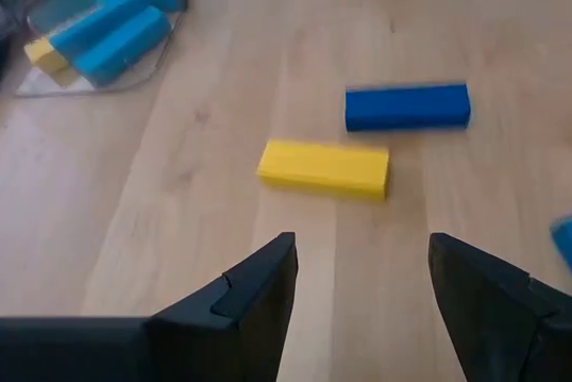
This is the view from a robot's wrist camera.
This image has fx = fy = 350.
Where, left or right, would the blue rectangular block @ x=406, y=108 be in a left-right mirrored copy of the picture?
Left.
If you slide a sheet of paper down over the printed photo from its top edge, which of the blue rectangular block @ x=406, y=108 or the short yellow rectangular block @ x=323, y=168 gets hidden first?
The blue rectangular block.
